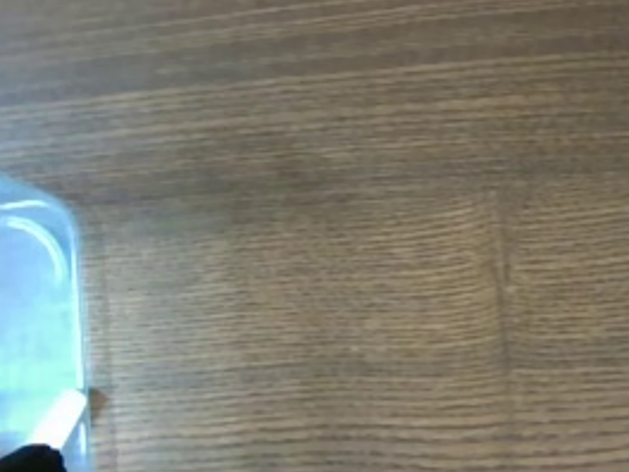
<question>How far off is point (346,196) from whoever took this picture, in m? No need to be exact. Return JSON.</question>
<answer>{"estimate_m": 0.25}</answer>
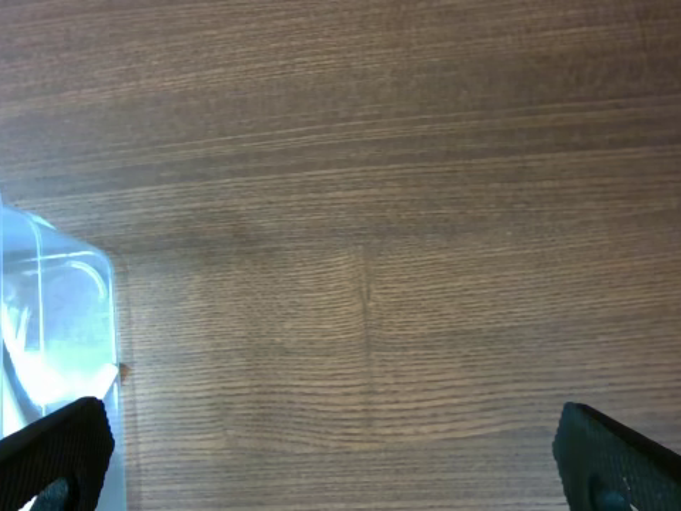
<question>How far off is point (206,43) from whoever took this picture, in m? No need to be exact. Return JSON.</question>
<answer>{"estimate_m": 0.27}</answer>
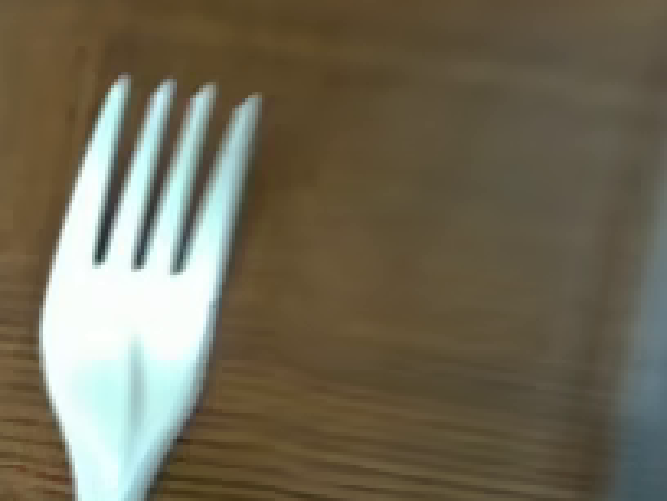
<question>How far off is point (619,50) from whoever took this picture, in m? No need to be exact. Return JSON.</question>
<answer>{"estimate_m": 0.19}</answer>
